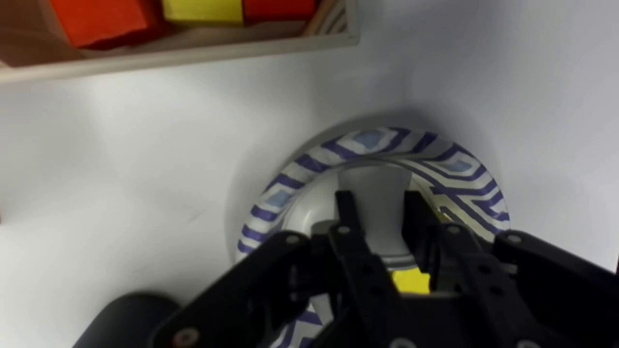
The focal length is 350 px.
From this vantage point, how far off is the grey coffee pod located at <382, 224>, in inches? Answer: 6.1 in
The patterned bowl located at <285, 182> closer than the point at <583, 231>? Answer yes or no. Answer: yes
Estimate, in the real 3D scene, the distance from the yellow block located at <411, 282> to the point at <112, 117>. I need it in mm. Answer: 175 mm
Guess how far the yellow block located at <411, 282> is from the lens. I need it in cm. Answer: 18.9 cm
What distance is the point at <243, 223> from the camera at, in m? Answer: 0.204 m
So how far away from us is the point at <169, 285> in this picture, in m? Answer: 0.209 m
